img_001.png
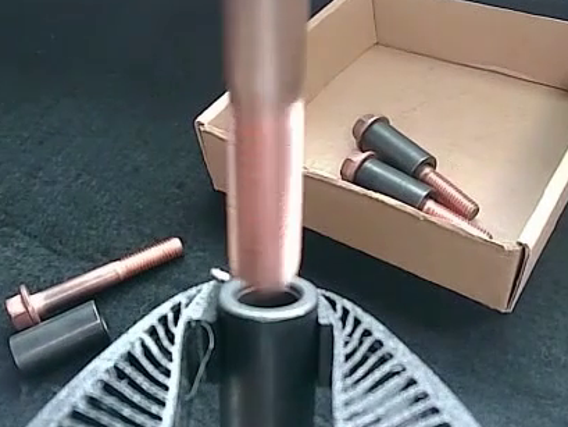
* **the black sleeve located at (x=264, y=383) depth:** 118 mm
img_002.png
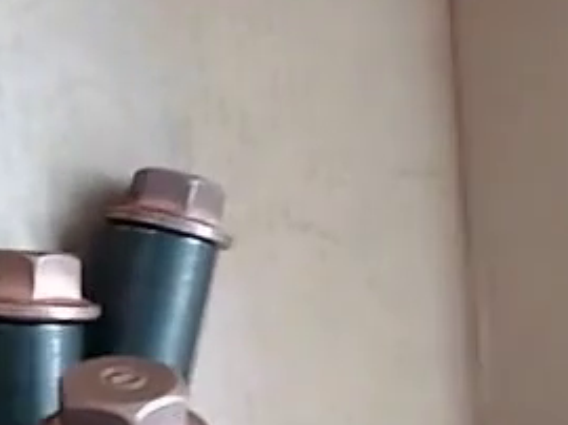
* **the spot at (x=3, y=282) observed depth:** 146 mm
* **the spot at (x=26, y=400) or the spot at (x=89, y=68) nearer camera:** the spot at (x=26, y=400)
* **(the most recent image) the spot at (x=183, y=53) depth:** 187 mm
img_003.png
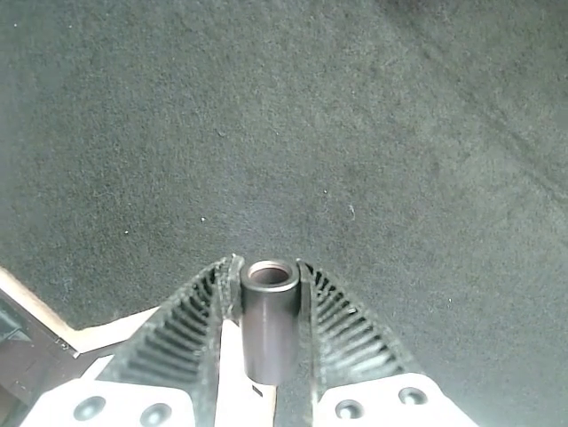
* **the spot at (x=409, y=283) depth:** 263 mm
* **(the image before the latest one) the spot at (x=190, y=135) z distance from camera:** 188 mm
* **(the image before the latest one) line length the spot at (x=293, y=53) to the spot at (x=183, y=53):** 30 mm
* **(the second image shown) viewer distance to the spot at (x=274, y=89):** 203 mm
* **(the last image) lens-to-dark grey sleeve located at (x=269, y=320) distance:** 122 mm
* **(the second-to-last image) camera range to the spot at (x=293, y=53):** 207 mm
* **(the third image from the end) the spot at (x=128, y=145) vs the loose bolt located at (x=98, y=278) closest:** the loose bolt located at (x=98, y=278)
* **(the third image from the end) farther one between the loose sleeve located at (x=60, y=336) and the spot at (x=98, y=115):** the spot at (x=98, y=115)
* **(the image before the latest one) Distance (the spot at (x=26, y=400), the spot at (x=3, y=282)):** 19 mm
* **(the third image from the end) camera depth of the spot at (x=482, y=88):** 353 mm
